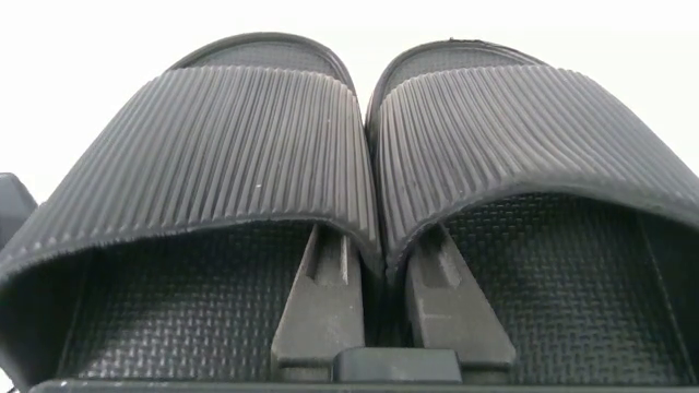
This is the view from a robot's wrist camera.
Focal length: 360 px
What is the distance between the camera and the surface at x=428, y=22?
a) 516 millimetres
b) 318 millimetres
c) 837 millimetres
b
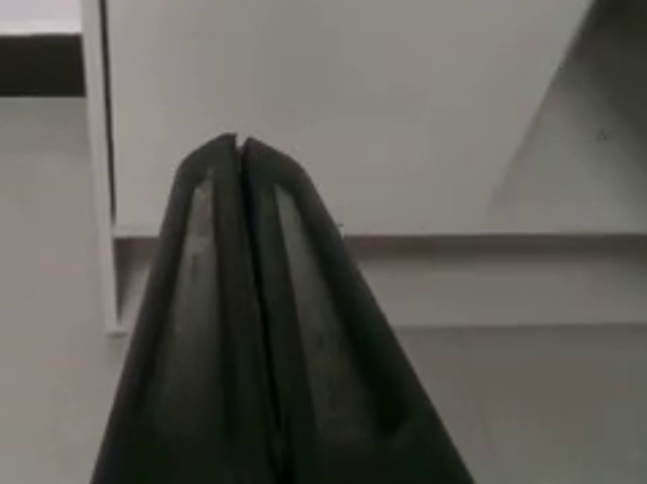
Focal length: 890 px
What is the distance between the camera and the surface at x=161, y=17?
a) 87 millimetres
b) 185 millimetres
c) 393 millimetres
c
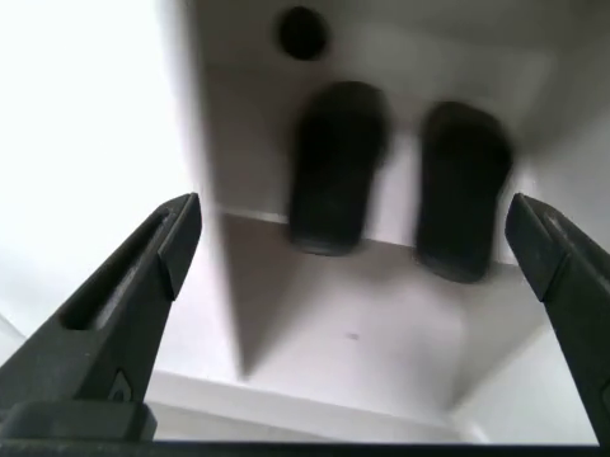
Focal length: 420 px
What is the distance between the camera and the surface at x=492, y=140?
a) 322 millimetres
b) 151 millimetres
a
